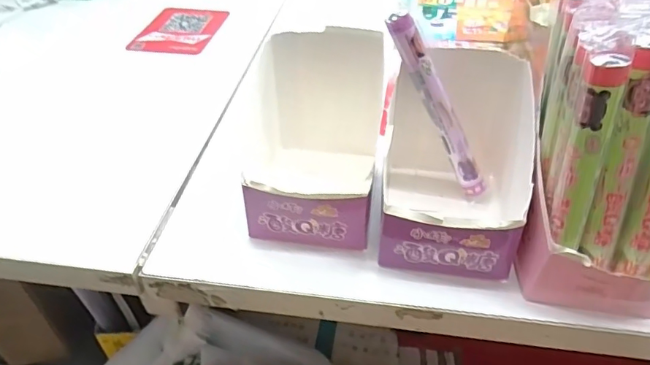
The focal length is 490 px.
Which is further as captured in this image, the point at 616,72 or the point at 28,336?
the point at 28,336

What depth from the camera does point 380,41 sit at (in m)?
0.33

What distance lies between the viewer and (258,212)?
0.32m

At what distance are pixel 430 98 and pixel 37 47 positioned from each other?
589 mm

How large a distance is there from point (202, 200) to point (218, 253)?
0.181 feet

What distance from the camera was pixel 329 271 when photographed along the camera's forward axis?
31.4cm

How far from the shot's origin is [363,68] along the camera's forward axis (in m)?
0.35

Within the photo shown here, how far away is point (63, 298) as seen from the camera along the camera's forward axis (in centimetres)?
62.7

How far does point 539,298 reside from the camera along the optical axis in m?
0.29

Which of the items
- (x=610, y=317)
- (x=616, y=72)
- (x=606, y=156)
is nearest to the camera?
(x=616, y=72)

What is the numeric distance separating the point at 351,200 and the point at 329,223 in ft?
0.08

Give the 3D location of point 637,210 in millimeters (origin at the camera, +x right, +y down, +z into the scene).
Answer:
(161, 15, 251)

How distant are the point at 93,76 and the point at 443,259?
0.64m

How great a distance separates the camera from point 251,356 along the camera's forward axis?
0.53 meters

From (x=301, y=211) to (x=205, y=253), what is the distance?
7.8cm

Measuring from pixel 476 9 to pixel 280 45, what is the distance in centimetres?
38.5

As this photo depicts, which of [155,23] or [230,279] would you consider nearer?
[230,279]

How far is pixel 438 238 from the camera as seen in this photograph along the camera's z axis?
11.16 inches

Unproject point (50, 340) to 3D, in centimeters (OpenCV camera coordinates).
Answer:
(-37.1, 21.4, 65.7)

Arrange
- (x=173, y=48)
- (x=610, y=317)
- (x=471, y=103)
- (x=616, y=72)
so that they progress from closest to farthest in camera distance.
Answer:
(x=616, y=72)
(x=610, y=317)
(x=471, y=103)
(x=173, y=48)

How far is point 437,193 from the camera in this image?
0.36 meters

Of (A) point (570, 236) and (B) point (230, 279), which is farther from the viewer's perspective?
(B) point (230, 279)

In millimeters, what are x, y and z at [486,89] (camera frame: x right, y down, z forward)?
(109, -62, 326)
